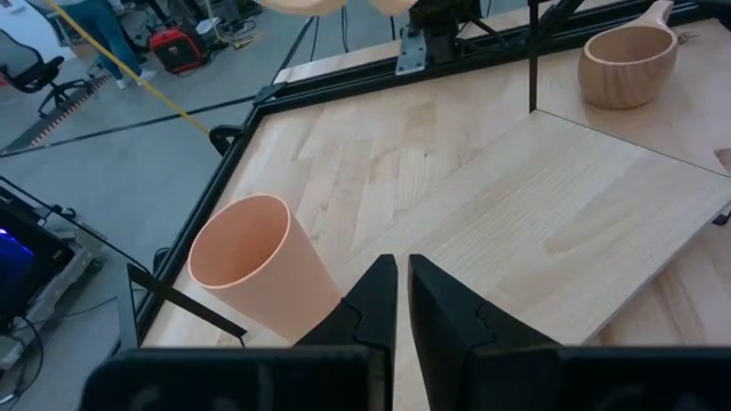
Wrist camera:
What's the distance to the point at (457, 287) from the camera position? Tell me briefly.
Answer:
About 3.2 inches.
The point at (695, 51) from the point at (457, 287), distance? Tell me briefly.
Answer:
approx 23.2 inches
Which one is closer to the lens, the point at (428, 114) or the point at (213, 154), in this image? Answer in a sentence.
Answer:
The point at (428, 114) is closer.
what's the gap in depth from the point at (216, 251) to the point at (170, 160)
Answer in a sentence.
Answer:
Depth difference is 92.7 inches.
What distance is the point at (695, 51) from the camera at? Answer in a sentence.
Answer:
It's about 18.3 inches away.
Report the depth value at the point at (135, 240). Answer in a sentence.
Answer:
That's 82.6 inches.
Estimate how far the point at (135, 240) lies from the point at (428, 114) in the physical scene. Answer in a sentence.
Answer:
The distance is about 83.5 inches.
